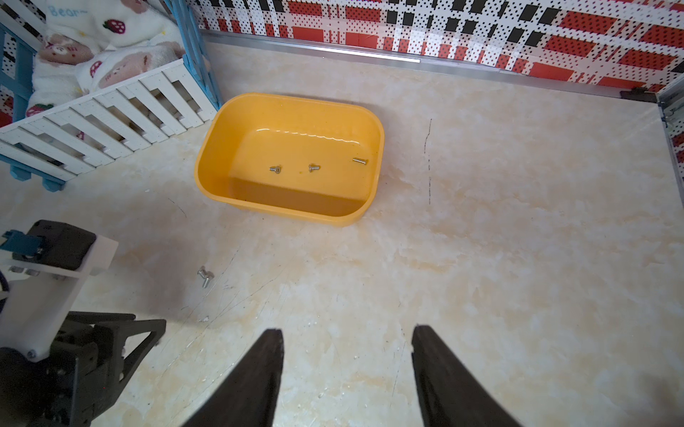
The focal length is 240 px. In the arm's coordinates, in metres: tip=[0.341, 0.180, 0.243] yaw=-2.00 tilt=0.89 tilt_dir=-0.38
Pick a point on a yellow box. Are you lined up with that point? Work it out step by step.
Yellow box: pixel (267, 131)
Where the gripper would land if lowered vertically: (354, 332)
Gap right in the image ≈ -0.144 m
Gap up in the image ≈ 0.287 m
Image right, in the arm's axes = (cos(yaw), sin(yaw)) = (cos(-2.00), sin(-2.00)) = (-0.416, -0.909)
Image up, in the arm's axes = (-sin(yaw), cos(yaw)) = (0.909, -0.416)
Move = gap right × image right + gap up × image up = -0.144 × (-0.416, -0.909) + 0.287 × (0.909, -0.416) = (0.321, 0.012) m
New position = tip + move = (0.341, 0.180) + (0.321, 0.012) = (0.662, 0.192) m
Length of the move = √(0.321² + 0.012²) = 0.321 m
Lined up (within 0.02 m)? 0.321 ≥ 0.02, so no
